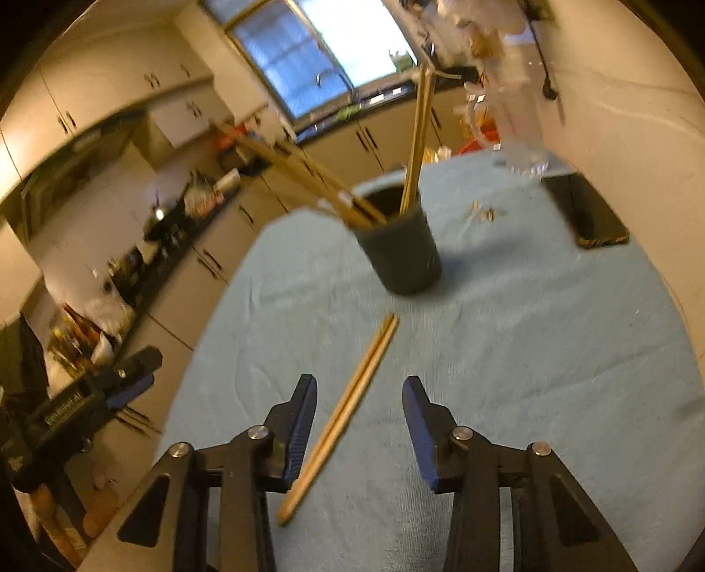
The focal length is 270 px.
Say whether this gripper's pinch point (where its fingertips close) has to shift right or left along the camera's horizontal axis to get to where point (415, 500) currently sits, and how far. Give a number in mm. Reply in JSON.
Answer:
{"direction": "right", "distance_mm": 42}

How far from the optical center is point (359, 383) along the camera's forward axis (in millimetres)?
249

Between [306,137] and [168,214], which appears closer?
[168,214]

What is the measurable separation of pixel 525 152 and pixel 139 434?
1351 mm

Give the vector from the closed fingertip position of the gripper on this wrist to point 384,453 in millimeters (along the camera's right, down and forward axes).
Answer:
(20, 79, 69)

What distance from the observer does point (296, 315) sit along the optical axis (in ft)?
1.20

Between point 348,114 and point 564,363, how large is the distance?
1487 mm

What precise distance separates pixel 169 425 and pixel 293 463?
0.43 meters

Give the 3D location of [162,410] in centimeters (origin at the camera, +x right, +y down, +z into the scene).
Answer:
(-76.6, 39.1, 81.3)

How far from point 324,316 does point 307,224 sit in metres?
0.29

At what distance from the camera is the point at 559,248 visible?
23.2cm

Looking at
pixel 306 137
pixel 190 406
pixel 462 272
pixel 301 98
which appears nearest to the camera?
pixel 462 272

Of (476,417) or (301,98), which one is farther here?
(301,98)

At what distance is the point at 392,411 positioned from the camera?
22.0cm

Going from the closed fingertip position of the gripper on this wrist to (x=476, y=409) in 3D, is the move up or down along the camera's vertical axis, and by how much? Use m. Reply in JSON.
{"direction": "down", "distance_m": 0.040}

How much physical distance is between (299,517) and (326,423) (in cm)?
9.7

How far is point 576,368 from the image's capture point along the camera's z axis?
161 millimetres

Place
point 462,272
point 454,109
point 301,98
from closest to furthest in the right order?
point 462,272
point 454,109
point 301,98

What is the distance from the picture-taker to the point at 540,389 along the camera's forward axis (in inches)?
6.65

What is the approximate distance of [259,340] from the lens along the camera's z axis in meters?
0.37

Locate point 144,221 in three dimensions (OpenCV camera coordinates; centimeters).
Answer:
(-133.0, -56.1, 124.0)

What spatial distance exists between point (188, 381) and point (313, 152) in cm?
141.4

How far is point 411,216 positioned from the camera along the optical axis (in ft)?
0.75

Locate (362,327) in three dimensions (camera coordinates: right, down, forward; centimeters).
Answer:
(0.5, 1.8, 29.7)

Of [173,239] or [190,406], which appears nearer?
[190,406]

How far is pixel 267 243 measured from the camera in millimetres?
595

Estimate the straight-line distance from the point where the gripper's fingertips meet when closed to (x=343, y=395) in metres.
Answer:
0.13
